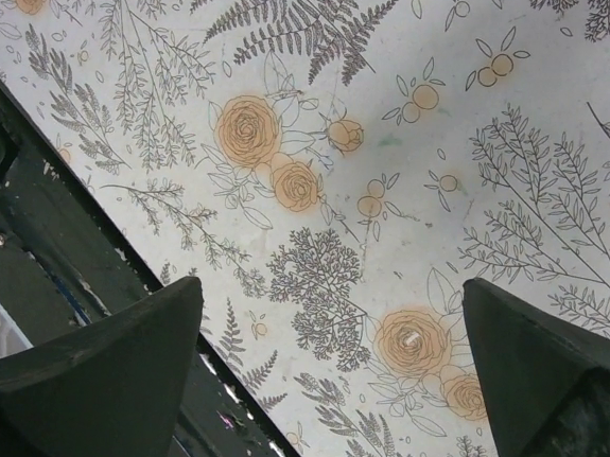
Input: what is distance of the spot at pixel (4, 147) to the camera
(in inches) Tell me briefly.
Output: Depth: 12.7 inches.
Input: Which is more close to camera, the spot at pixel (399, 306) or the spot at pixel (160, 248)? Tell me briefly.
Output: The spot at pixel (399, 306).
Input: Which one's further back, the spot at pixel (458, 49) or the spot at pixel (330, 242)? Tell me briefly.
Output: Looks like the spot at pixel (330, 242).
Input: Give me the range from the camera to the spot at pixel (251, 148). (in inches) Answer in a sentence.
Output: It's 10.3 inches away.
Input: Compute the depth of the spot at pixel (254, 122) in camera coordinates. (in inches) Tell me briefly.
Output: Roughly 10.1 inches from the viewpoint.
Input: Between the spot at pixel (458, 49) and the spot at pixel (330, 242), how far is it? (in inches) Tell me briefly.
Output: Just about 4.6 inches.
